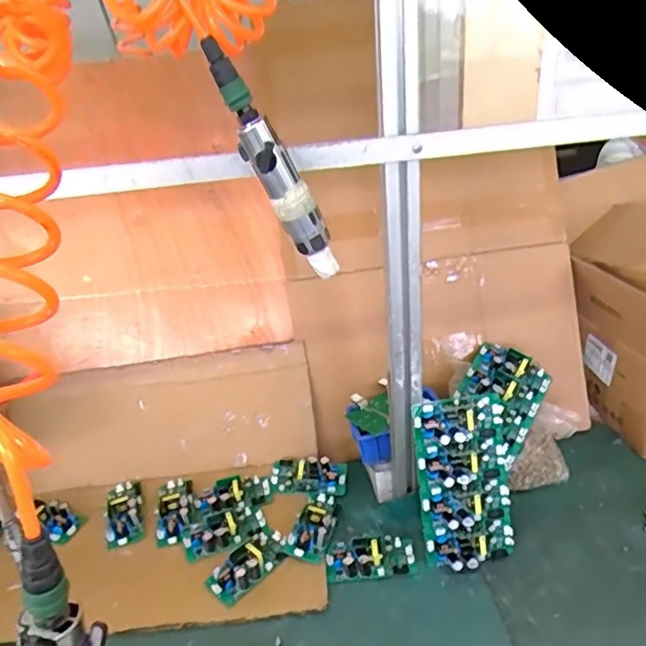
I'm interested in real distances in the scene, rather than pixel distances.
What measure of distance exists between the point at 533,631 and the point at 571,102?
1.923 feet

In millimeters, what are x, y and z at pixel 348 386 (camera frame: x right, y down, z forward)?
(42, 103, 901)

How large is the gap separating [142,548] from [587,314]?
2.588 ft

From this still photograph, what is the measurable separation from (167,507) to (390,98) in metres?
0.643

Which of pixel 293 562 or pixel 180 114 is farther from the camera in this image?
pixel 180 114

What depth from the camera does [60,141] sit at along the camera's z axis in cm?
82.6

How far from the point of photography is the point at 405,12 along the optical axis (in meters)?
0.527

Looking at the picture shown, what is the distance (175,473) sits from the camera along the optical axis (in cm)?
88.5

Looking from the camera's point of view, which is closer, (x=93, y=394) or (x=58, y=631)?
(x=58, y=631)

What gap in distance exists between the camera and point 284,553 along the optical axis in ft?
2.455

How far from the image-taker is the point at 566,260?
0.900 meters

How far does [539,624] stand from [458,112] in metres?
0.584

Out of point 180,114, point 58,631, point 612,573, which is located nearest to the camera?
point 58,631

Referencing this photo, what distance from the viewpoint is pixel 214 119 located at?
3.518 feet

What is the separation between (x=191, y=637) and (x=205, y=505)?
19.1cm

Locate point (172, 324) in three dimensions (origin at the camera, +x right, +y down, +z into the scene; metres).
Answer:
(-0.255, 0.002, 0.933)

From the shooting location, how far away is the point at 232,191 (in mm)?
907

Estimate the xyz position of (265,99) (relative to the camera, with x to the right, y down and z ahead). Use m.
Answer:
(-0.094, -0.363, 0.894)

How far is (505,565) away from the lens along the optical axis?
0.718 m

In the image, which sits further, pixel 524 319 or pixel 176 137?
pixel 176 137

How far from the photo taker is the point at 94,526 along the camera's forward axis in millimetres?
816

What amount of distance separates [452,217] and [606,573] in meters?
0.538

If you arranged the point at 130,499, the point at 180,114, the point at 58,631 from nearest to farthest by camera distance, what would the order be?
the point at 58,631 → the point at 130,499 → the point at 180,114
